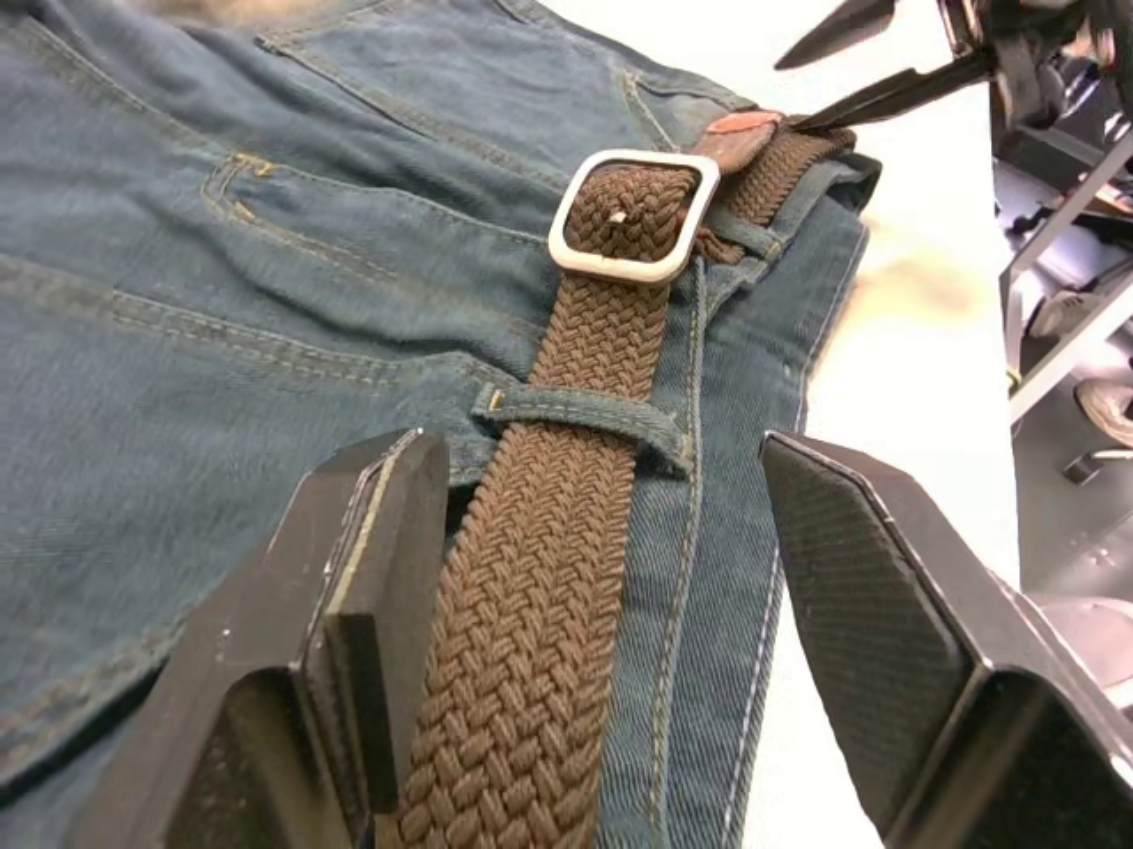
1. Would the lens need a shorter focus distance for the limp dark brown braided belt at [505, 773] than for the buckle at [659, 273]?
Yes.
2. If this photo were flipped upside down, would the limp dark brown braided belt at [505, 773] appear below the buckle at [659, 273]?
No.
3. Cutting a taut straight cable from the camera to each object, which object, the buckle at [659, 273] or the limp dark brown braided belt at [505, 773], gets the longer cable?
The buckle.
